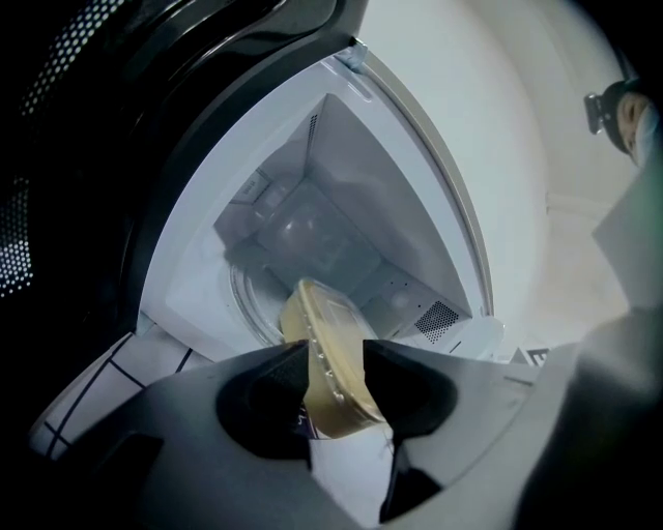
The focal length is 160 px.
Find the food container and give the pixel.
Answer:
[317,316]

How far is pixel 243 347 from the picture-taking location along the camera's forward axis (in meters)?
0.113

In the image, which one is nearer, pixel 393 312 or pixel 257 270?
pixel 257 270

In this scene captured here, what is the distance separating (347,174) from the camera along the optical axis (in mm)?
157

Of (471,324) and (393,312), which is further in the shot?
(393,312)

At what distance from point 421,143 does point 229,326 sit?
20.5 cm

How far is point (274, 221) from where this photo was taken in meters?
0.323

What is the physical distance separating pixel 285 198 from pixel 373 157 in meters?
0.251

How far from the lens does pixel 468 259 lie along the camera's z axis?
12.5 cm

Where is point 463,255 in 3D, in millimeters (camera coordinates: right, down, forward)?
(121, -8, 121)

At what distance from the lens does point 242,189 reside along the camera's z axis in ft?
0.538

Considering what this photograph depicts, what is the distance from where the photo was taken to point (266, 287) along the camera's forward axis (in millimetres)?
208

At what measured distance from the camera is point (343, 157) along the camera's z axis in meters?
0.129

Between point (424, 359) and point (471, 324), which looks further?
point (471, 324)

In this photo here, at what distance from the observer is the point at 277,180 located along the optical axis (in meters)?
0.243

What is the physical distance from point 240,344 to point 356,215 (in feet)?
0.907

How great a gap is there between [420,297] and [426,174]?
8.89 inches

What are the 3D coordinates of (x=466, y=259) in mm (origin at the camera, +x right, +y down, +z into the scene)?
(128, -5, 124)
